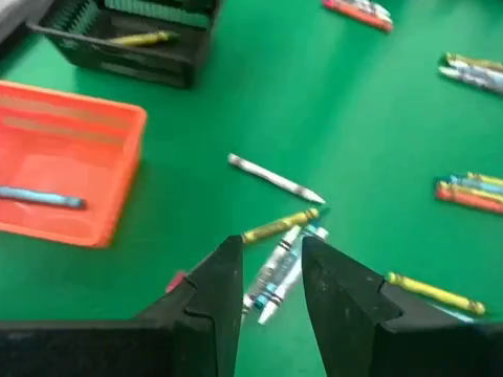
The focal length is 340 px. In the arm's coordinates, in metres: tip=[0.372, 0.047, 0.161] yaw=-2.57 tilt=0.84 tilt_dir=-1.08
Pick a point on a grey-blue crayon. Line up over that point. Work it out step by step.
Grey-blue crayon: at (3, 192)
Where the gripper would land: (237, 320)
Error right in the picture ≈ -0.193 m
Error up in the picture ≈ 0.096 m
Picture right, in the arm's axes = (cos(yaw), sin(yaw)) = (cos(-2.57), sin(-2.57)) = (-0.841, -0.541)
Picture up, in the arm's axes = (-sin(yaw), cos(yaw)) = (0.541, -0.841)
Move = error right × picture right + error up × picture up = -0.193 × (-0.841, -0.541) + 0.096 × (0.541, -0.841) = (0.214, 0.024) m
Goal = tip + move = (0.372, 0.047) + (0.214, 0.024) = (0.586, 0.071) m
Distance to move = √(0.214² + 0.024²) = 0.215 m
Lined up before the move (within 0.02 m)? 0.215 ≥ 0.02, so no
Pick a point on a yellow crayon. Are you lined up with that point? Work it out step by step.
Yellow crayon: at (453, 298)
Where the gripper would land: (237, 320)
Error right in the picture ≈ 0.172 m
Error up in the picture ≈ 0.016 m
Picture right, in the arm's axes = (cos(yaw), sin(yaw)) = (cos(-2.57), sin(-2.57)) = (-0.841, -0.541)
Picture up, in the arm's axes = (-sin(yaw), cos(yaw)) = (0.541, -0.841)
Move = error right × picture right + error up × picture up = 0.172 × (-0.841, -0.541) + 0.016 × (0.541, -0.841) = (-0.136, -0.107) m
Goal = tip + move = (0.372, 0.047) + (-0.136, -0.107) = (0.236, -0.060) m
Distance to move = √((-0.136)² + (-0.107)²) = 0.173 m
Lined up (within 0.02 m)? 0.173 ≥ 0.02, so no
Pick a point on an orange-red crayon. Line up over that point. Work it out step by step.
Orange-red crayon: at (462, 198)
Where the gripper would land: (237, 320)
Error right in the picture ≈ 0.207 m
Error up in the picture ≈ 0.106 m
Picture right, in the arm's axes = (cos(yaw), sin(yaw)) = (cos(-2.57), sin(-2.57)) = (-0.841, -0.541)
Picture up, in the arm's axes = (-sin(yaw), cos(yaw)) = (0.541, -0.841)
Move = error right × picture right + error up × picture up = 0.207 × (-0.841, -0.541) + 0.106 × (0.541, -0.841) = (-0.117, -0.201) m
Goal = tip + move = (0.372, 0.047) + (-0.117, -0.201) = (0.255, -0.154) m
Distance to move = √((-0.117)² + (-0.201)²) = 0.233 m
Lined up before the move (within 0.02 m)? 0.233 ≥ 0.02, so no
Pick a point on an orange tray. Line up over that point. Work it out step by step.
Orange tray: at (7, 134)
Where the gripper would land: (237, 320)
Error right in the picture ≈ -0.207 m
Error up in the picture ≈ 0.152 m
Picture right, in the arm's axes = (cos(yaw), sin(yaw)) = (cos(-2.57), sin(-2.57)) = (-0.841, -0.541)
Picture up, in the arm's axes = (-sin(yaw), cos(yaw)) = (0.541, -0.841)
Move = error right × picture right + error up × picture up = -0.207 × (-0.841, -0.541) + 0.152 × (0.541, -0.841) = (0.256, -0.016) m
Goal = tip + move = (0.372, 0.047) + (0.256, -0.016) = (0.628, 0.031) m
Distance to move = √(0.256² + (-0.016)²) = 0.256 m
Lined up before the move (within 0.02 m)? 0.256 ≥ 0.02, so no
